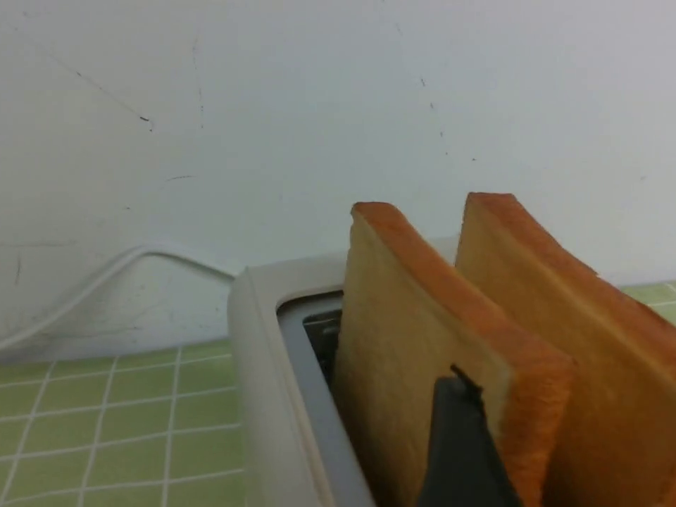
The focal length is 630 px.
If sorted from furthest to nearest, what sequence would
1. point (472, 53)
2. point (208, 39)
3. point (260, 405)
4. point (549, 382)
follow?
point (472, 53)
point (208, 39)
point (260, 405)
point (549, 382)

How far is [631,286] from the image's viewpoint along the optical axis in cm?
60.1

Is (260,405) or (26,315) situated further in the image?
(26,315)

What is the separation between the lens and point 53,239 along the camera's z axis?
489 mm

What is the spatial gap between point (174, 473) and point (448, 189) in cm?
29.9

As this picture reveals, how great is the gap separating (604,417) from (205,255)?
38.6 centimetres

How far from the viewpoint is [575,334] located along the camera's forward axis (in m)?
0.19

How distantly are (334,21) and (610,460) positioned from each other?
0.36m

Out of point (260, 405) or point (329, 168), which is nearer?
point (260, 405)

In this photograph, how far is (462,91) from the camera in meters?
0.49

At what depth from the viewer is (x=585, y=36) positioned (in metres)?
0.48

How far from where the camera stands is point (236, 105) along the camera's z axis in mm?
463

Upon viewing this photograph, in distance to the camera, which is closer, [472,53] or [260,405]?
[260,405]

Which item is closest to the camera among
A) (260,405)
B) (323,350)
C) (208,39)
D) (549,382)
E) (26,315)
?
(549,382)

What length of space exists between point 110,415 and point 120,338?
0.289 ft

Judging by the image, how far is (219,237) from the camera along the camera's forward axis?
0.51 meters

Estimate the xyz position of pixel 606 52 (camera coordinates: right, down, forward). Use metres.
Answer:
(0.207, -0.155, 0.493)

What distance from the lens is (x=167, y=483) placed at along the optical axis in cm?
40.4

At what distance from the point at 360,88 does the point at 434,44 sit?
62mm

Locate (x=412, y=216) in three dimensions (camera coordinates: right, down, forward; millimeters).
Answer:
(62, -31, 529)

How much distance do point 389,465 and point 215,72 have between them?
0.33 meters

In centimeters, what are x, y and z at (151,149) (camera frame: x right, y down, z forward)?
(-13.6, -7.6, 46.8)

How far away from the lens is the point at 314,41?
1.483 ft
